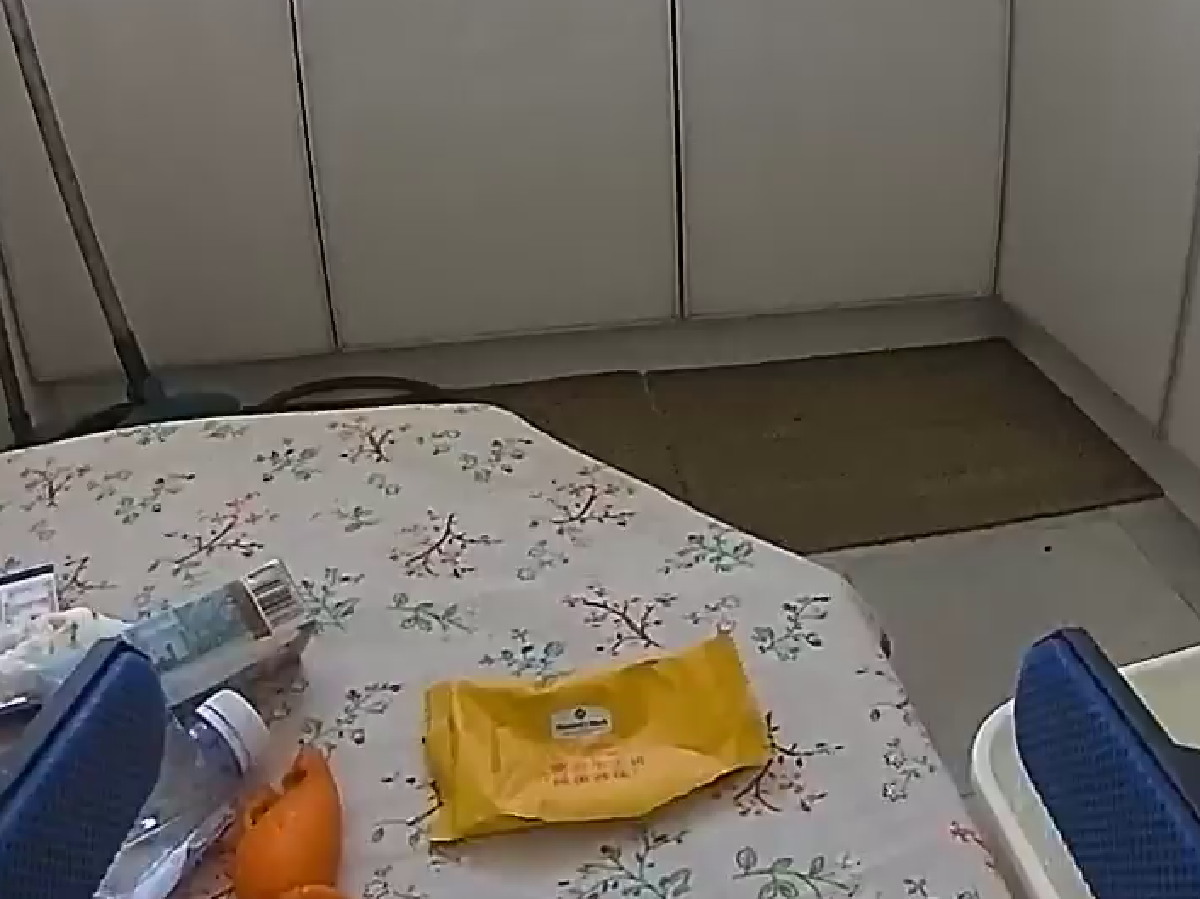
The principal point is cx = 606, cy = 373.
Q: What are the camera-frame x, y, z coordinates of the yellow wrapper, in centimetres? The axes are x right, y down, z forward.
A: (0.9, 15.0, 39.5)
